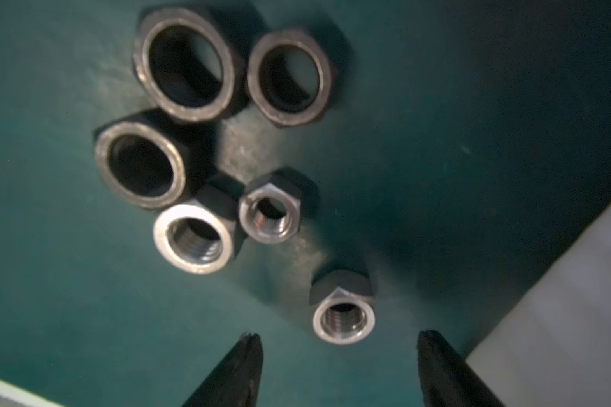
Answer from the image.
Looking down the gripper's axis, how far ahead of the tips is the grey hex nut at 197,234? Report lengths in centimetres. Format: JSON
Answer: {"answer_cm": 1.3}
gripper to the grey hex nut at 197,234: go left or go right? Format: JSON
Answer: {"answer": "left"}
